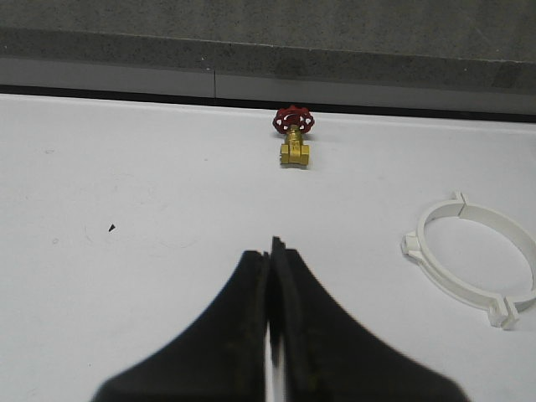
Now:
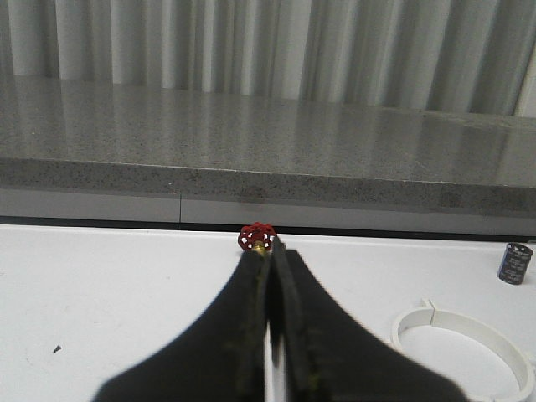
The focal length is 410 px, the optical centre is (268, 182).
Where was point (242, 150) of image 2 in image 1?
[280, 15]
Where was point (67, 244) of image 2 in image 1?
[108, 119]
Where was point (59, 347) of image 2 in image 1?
[113, 226]
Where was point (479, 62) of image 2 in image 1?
out of view
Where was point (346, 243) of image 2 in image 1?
[384, 124]
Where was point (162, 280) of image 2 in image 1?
[200, 162]
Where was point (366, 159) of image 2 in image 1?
[420, 27]
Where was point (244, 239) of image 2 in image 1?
[279, 121]
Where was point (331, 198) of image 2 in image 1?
[374, 76]
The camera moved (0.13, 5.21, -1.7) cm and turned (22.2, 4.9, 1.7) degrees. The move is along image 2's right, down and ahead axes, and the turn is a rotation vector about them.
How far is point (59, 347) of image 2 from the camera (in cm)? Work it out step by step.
Same point in image 1: (113, 226)
Lens distortion: small
With the camera's turn undone = (113, 226) rotated by (-22.2, -4.9, -1.7) degrees = (51, 415)
Disparity in y = 415 - 347 = 68 px
Pixels from centre = 415 - 182 = 233 px
Depth = (focal length · move down - pixels from centre · move ahead) / disparity = (410 · 5.21 - 233 · (-1.7)) / 68 = (2136.1 - (-396.1)) / 68 = 2532.2 / 68 = 37.2 cm
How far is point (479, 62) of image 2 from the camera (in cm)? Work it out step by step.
Same point in image 1: out of view, so can't triangulate
Estimated depth ≈ 113.0 cm
